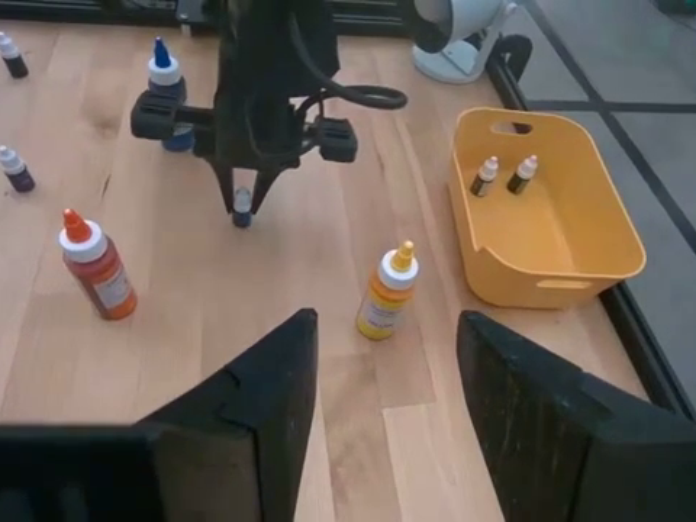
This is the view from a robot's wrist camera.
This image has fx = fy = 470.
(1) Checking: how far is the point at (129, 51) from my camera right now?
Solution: Approx. 0.59 metres
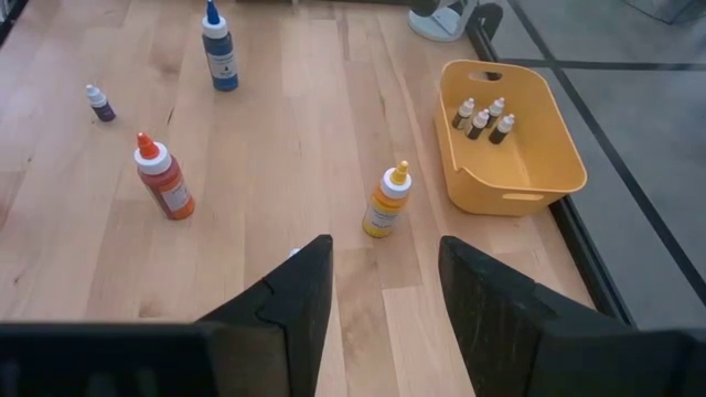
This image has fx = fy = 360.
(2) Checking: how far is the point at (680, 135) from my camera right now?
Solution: Approx. 1.91 metres
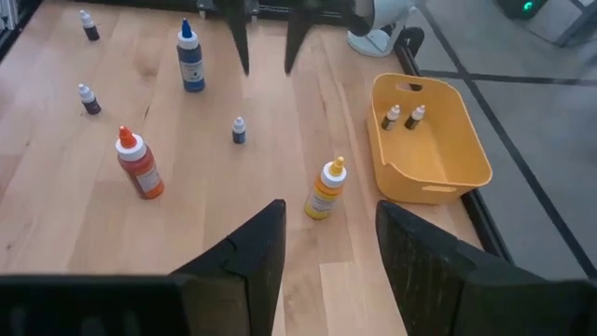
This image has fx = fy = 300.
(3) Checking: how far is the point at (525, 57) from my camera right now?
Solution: Approx. 2.46 metres
